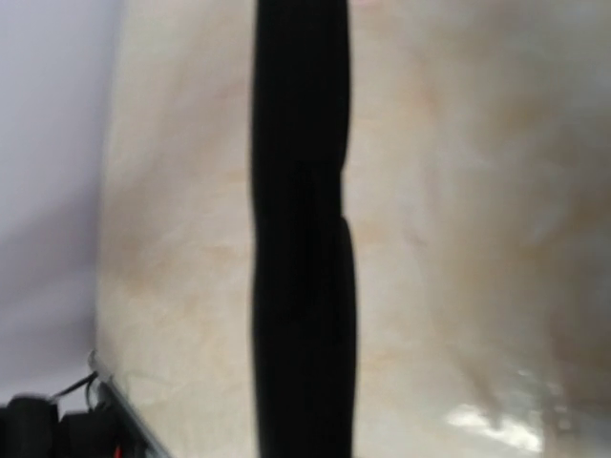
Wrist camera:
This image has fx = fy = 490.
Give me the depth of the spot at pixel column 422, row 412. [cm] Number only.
17.1
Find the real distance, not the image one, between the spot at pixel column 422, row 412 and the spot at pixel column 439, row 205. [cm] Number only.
7.6
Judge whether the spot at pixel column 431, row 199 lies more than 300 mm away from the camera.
No
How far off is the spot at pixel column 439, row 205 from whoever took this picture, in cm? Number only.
17.1
